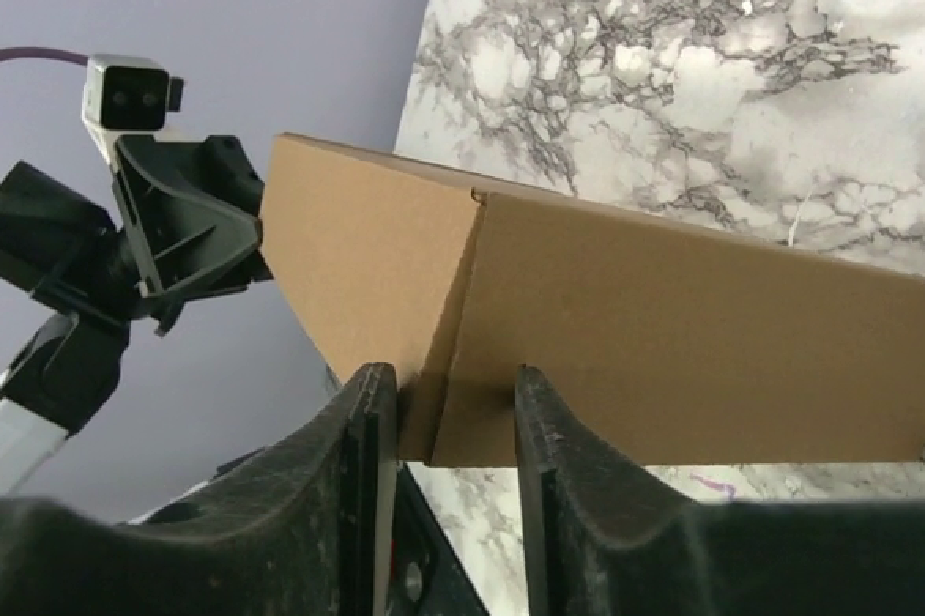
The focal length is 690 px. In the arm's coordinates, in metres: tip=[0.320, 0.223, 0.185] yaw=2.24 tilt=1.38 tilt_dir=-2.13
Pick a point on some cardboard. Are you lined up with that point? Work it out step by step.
Cardboard: pixel (731, 348)
Spot straight below the gripper: (691, 398)
Offset right in the picture: about 0.013 m
Offset up in the picture: about 0.011 m
Picture right, in the arm's axes = (cos(yaw), sin(yaw)) = (cos(2.24), sin(2.24)) = (-0.620, 0.784)
Picture up, in the arm's axes = (-sin(yaw), cos(yaw)) = (-0.784, -0.620)
Move = offset right * picture right + offset up * picture up = 0.013 * (-0.620, 0.784) + 0.011 * (-0.784, -0.620) = (-0.017, 0.003) m
Goal = tip + move = (0.320, 0.223) + (-0.017, 0.003) = (0.303, 0.226) m
Distance to move = sqrt((-0.017)^2 + 0.003^2) = 0.017 m
Lined up (within 0.02 m)? 0.017 < 0.02, so yes
